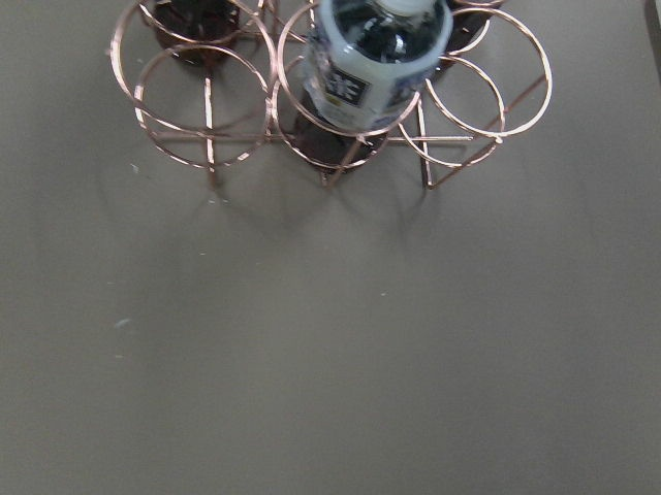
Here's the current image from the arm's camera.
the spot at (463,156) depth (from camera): 40.8 cm
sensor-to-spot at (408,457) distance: 35.8 cm
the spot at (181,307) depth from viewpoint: 34.2 cm
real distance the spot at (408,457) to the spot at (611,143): 33.2 cm
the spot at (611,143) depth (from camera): 44.0 cm
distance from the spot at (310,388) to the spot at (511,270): 19.1 cm
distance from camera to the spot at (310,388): 35.1 cm
